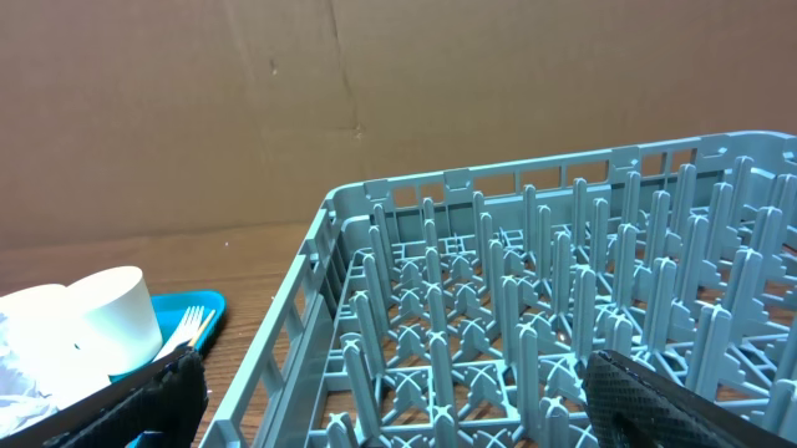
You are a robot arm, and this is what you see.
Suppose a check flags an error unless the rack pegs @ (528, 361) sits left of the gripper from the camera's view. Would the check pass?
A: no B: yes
A
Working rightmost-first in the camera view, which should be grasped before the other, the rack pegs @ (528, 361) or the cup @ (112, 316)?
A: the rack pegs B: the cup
A
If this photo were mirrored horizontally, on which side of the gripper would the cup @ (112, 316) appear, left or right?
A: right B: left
A
